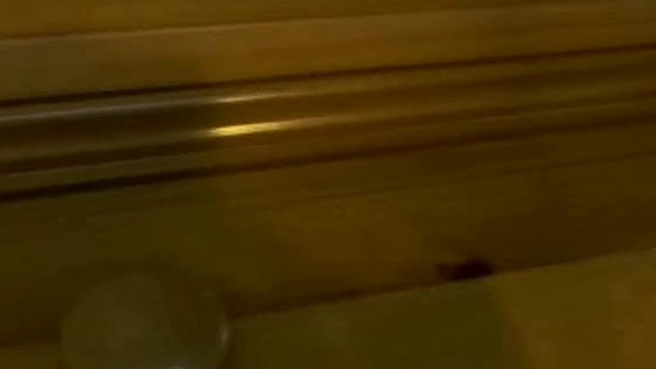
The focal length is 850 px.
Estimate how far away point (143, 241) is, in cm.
27.3
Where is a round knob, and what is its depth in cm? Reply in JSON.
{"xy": [144, 335], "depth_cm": 23.4}
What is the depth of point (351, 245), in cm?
28.7
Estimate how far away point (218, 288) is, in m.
0.265
